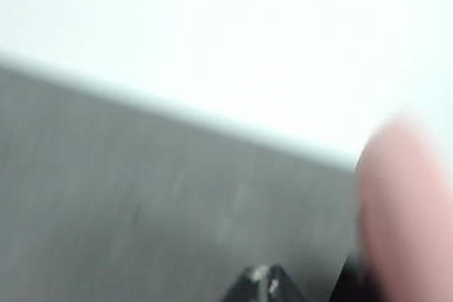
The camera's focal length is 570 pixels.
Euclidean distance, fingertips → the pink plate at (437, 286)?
0.132 m
